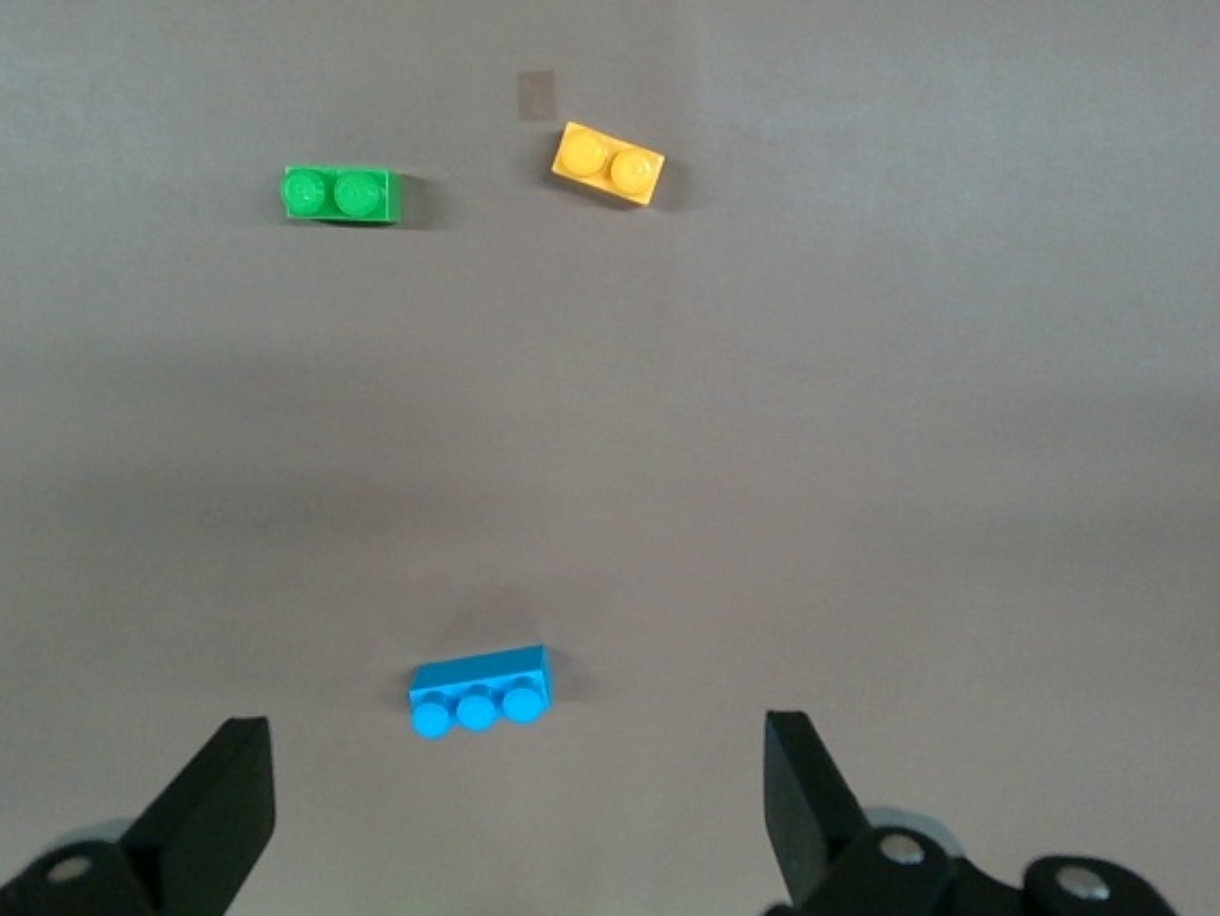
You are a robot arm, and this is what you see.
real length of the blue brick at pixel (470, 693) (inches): 4
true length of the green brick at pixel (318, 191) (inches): 3
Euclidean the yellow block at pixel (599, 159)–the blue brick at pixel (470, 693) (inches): 14
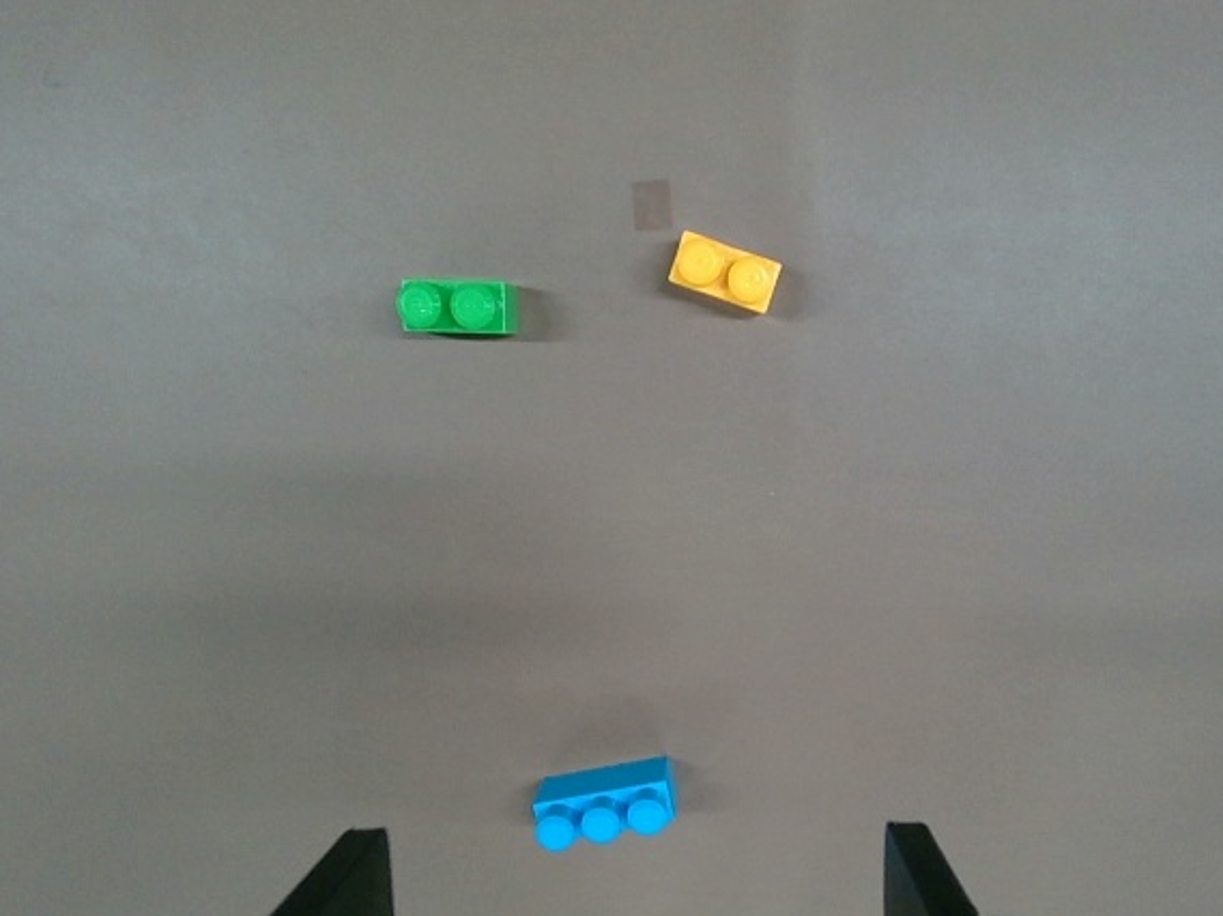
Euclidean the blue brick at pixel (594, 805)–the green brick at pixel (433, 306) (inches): 13
